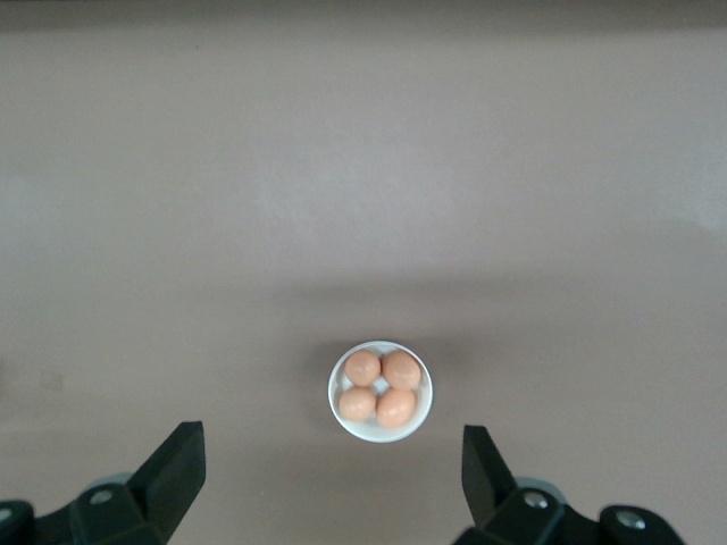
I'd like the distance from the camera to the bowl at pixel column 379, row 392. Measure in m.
Close to 0.534 m.
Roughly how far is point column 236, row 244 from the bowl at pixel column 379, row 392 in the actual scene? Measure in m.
I get 0.251 m.
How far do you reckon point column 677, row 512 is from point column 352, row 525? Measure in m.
Estimated: 0.424 m.
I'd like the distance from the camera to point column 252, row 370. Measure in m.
Looks like 0.552 m.
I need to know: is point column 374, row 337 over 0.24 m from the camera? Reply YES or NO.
YES
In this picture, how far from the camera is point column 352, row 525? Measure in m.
It's roughly 0.572 m from the lens.
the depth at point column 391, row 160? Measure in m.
About 0.527 m from the camera.
